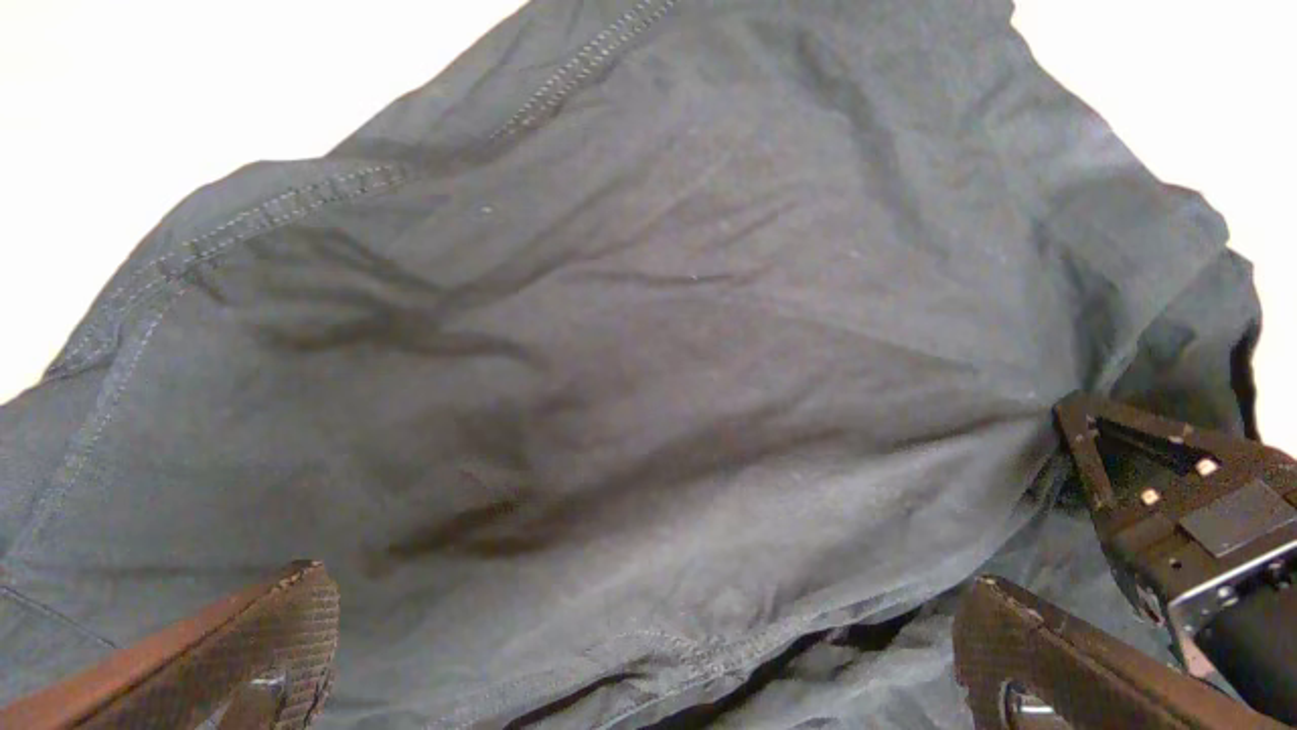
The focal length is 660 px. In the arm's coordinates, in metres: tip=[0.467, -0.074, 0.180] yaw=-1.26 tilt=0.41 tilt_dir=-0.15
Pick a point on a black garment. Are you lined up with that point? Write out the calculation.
Black garment: pixel (604, 357)
Where the gripper would land: (565, 408)
Offset right in the picture ≈ 0.016 m
Offset up in the picture ≈ 0.021 m
Picture right, in the arm's axes = (cos(yaw), sin(yaw)) = (cos(-1.26), sin(-1.26)) = (0.306, -0.952)
Picture up, in the arm's axes = (-sin(yaw), cos(yaw)) = (0.952, 0.306)
Move = offset right × picture right + offset up × picture up = 0.016 × (0.306, -0.952) + 0.021 × (0.952, 0.306) = (0.025, -0.009) m
Target = tip + move = (0.467, -0.074) + (0.025, -0.009) = (0.492, -0.083) m
Distance to move = √(0.025² + (-0.009)²) = 0.027 m
Lined up (within 0.02 m)? 0.027 ≥ 0.02, so no
